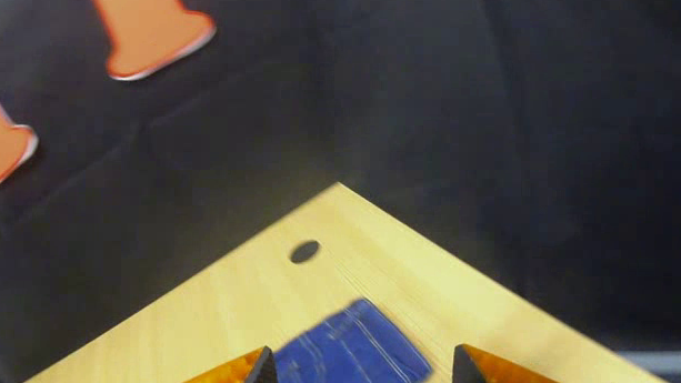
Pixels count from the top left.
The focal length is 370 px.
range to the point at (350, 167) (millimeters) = 665
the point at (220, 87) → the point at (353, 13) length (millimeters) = 251
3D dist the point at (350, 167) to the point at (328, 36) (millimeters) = 274
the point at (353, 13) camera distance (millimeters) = 516
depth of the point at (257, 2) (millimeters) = 462
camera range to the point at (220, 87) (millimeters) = 501
